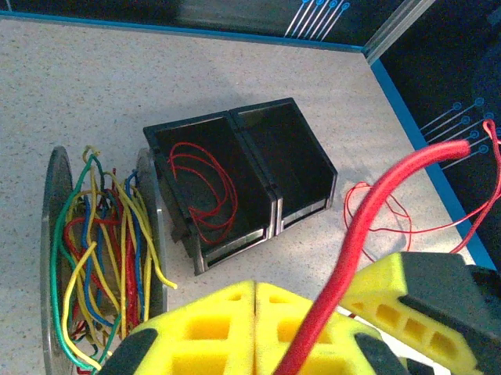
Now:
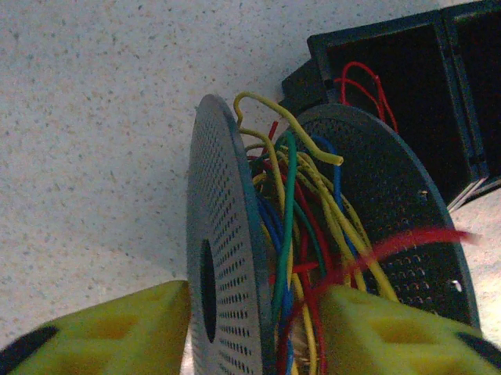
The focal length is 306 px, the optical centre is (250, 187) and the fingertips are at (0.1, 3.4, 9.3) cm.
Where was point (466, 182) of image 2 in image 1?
[269, 202]
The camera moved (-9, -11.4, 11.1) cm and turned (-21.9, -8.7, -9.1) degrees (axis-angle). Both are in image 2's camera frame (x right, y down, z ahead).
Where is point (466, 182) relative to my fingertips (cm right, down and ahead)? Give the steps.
Match in image 1: (269, 202)
Lens distortion: small
Without the rotation = (269, 202) rotated by (21.9, 8.7, 9.1) degrees = (326, 87)
Shift in x = 326 - 466 = -140 px
Pixels from centre = 326 - 250 = 76 px
Depth = (focal length × move right - pixels from centre × move ahead) / shift = (306 × (-9) - 76 × 11.1) / (-140) = (-2754 - 843.6) / (-140) = -3597.6 / (-140) = 25.7 cm
Right of the camera ≈ 18.4 cm
Down from the camera ≈ -0.4 cm
From the fingertips = (right, down, depth) - fingertips = (18.4, -0.4, 25.7) - (0.1, 3.4, 9.3) = (18.3, -3.8, 16.4) cm
Between the fingers? no
